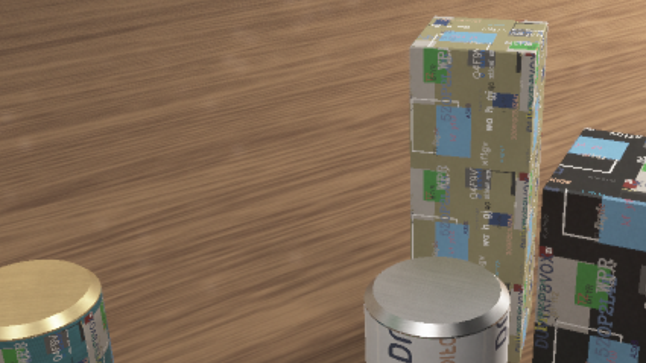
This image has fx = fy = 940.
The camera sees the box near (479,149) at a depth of 0.515 meters.
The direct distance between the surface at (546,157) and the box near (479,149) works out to 0.352 meters.
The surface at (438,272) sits 0.433 meters from the camera.
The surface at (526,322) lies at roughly 0.590 meters from the camera.
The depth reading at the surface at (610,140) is 0.348 meters.
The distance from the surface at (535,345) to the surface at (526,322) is 0.256 meters.
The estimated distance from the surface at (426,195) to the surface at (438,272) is 0.110 meters.
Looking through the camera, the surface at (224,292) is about 0.661 meters away.
